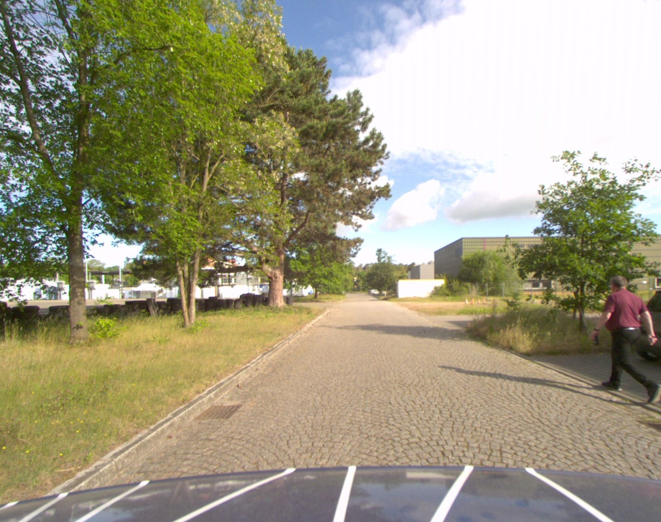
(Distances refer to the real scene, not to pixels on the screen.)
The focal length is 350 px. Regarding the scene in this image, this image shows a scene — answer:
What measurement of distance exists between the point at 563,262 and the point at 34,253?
13.2 m

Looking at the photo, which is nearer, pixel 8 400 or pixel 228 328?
pixel 8 400

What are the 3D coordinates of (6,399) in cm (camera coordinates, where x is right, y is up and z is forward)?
(-428, -185, 474)

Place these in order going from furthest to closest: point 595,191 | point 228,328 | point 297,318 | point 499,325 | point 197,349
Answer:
point 297,318 → point 228,328 → point 499,325 → point 595,191 → point 197,349

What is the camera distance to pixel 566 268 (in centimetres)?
893

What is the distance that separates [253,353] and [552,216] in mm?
9738

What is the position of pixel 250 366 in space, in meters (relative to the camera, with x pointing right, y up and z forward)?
(-1.72, -2.31, 7.48)

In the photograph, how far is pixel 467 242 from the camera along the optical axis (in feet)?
196

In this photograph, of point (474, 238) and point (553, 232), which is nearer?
point (553, 232)

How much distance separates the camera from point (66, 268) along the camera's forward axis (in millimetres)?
9147

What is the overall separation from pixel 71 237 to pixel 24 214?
181cm

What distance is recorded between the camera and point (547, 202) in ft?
34.8

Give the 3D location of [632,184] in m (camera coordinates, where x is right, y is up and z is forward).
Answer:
(8.07, 2.01, 8.90)

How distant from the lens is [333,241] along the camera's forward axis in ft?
84.7

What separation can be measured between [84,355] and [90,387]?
301 cm

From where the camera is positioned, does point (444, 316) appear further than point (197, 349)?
Yes

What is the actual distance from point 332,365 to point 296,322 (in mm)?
8027

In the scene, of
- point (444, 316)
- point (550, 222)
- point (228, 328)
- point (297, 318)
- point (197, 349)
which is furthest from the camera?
point (444, 316)

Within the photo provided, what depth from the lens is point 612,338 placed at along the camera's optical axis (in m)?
4.65

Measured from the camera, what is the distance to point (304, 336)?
1296cm

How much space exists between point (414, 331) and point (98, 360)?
1003 centimetres

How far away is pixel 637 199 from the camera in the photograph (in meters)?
8.72

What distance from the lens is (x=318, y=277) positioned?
156ft
